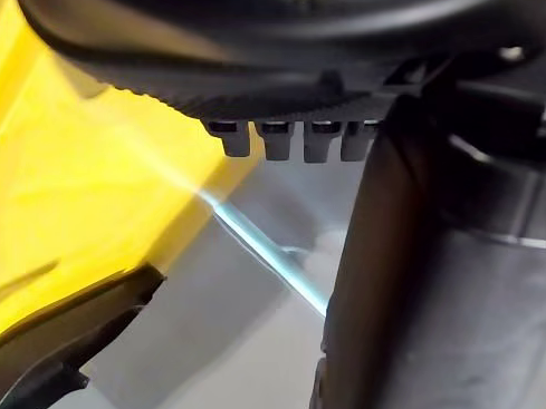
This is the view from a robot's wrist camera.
Does the spot at pixel (375, 301) sit beyond the 90 millimetres mark from the camera? Write 1 for yes and 0 for no.
0
Who's farther from the camera here, the spot at pixel (168, 100) or the spot at pixel (333, 9)? Answer in a sentence.
That's the spot at pixel (168, 100).
The spot at pixel (304, 98) and the spot at pixel (68, 125): which is further from the camera? Answer in a sentence.
The spot at pixel (68, 125) is the farther one.
How far are the spot at pixel (45, 23) and the spot at pixel (333, 9) from each other? No need to be exact. Tell me briefly.
Just about 48 millimetres.
Distance from the spot at pixel (351, 31) to the spot at pixel (68, 125)? No need to be exact. Tell me briefly.
Roughly 194 millimetres in a straight line.
So how far is the spot at pixel (375, 301) from the spot at pixel (168, 100)? No need to be exact. Tell me briefly.
Just about 57 millimetres.
